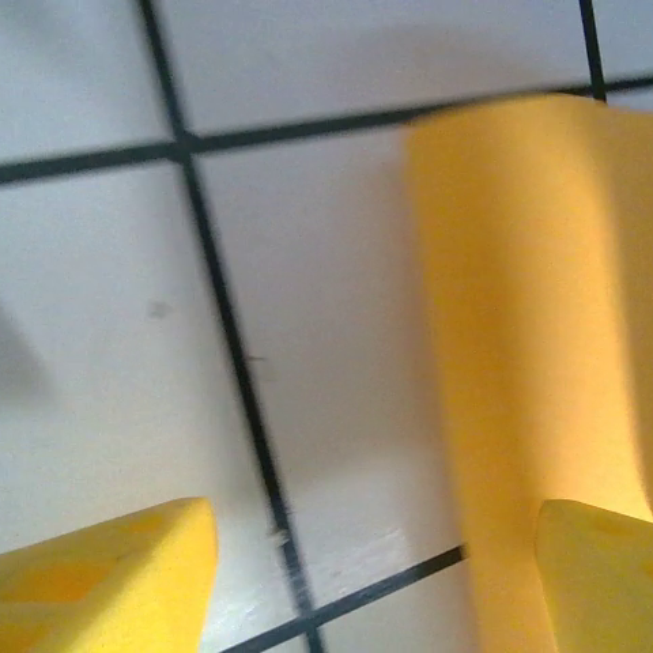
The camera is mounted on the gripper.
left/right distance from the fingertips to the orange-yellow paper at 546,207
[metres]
right by 0.041 metres

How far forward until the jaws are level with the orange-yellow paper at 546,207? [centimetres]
6.0 centimetres

